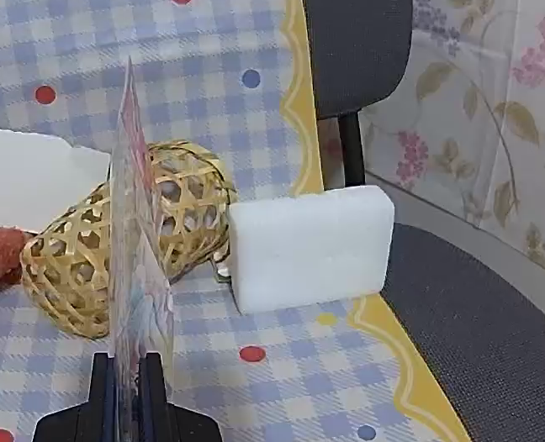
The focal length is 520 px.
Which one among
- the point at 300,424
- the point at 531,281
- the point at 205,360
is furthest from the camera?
the point at 531,281

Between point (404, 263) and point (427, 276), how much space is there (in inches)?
0.89

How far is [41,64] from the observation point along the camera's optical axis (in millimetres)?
344

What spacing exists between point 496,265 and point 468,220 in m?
0.059

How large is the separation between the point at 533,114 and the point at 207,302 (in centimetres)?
36.0

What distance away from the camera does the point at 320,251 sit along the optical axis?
320mm

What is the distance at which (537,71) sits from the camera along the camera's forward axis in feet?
1.431

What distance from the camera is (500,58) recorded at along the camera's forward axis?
1.518 feet

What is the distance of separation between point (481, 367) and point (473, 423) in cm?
4.5

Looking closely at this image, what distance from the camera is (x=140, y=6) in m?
0.358

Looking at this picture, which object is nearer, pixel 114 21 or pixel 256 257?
pixel 256 257

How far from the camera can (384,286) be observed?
35.7cm

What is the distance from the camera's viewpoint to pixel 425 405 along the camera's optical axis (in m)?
0.264

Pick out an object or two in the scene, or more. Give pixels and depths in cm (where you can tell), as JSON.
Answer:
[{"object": "thin printed wrapper", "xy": [140, 209]}, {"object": "checked cloth", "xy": [287, 411], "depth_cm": 26.0}, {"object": "white foam block", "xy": [312, 251], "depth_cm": 31.8}, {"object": "chair", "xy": [514, 344], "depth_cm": 30.4}]

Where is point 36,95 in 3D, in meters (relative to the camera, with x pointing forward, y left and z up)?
(0.351, 0.172, 0.097)

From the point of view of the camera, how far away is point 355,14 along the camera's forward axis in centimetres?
41.0

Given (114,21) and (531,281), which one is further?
(531,281)

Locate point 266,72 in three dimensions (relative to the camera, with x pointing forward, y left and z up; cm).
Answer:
(40.4, 0.1, 11.7)
